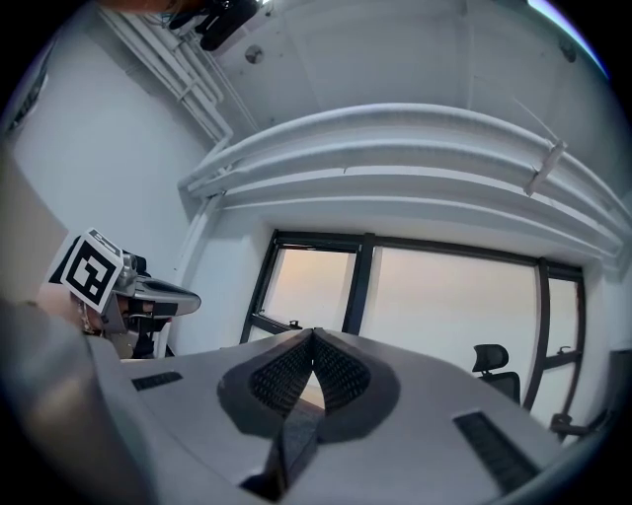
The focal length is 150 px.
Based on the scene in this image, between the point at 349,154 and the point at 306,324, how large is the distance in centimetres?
118.4

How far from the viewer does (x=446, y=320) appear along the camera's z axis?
753 millimetres

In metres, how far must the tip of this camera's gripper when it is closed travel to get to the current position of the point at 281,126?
0.945

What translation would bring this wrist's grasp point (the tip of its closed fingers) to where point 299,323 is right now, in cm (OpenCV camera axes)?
(-12.2, 48.2, 101.8)

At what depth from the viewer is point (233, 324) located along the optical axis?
1084 millimetres

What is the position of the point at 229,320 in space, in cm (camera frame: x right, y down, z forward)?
(-69.6, 51.9, 105.2)

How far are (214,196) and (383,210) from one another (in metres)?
1.589

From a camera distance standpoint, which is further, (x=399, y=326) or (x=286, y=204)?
(x=286, y=204)

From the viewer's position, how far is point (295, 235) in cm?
135.0

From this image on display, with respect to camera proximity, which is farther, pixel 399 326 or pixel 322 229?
pixel 322 229

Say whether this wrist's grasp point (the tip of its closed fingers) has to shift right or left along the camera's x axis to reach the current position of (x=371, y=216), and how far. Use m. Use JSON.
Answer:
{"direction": "right", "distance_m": 0.353}

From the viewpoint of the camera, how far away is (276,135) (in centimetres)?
67.8

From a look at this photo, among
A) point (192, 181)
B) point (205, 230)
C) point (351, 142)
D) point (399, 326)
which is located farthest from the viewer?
point (205, 230)

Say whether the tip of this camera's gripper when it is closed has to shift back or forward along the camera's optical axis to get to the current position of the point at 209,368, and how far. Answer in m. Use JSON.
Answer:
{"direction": "back", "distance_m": 0.063}

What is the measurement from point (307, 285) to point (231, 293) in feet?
2.006

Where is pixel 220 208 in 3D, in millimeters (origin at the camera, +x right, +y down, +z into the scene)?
(-1112, -553, 1529)

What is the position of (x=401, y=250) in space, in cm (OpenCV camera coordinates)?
(63.8, -4.3, 102.7)

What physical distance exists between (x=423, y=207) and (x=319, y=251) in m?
0.820

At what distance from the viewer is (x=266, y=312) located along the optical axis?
1.255 meters

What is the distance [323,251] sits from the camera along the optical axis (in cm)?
121.6

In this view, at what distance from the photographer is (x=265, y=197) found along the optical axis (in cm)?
127.3

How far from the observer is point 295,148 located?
1.290m

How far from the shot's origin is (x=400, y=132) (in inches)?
36.12

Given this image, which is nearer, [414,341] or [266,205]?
[414,341]

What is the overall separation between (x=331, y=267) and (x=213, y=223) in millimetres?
1392

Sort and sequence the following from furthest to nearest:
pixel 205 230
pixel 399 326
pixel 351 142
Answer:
pixel 205 230, pixel 399 326, pixel 351 142

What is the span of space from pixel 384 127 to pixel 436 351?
130.3 centimetres
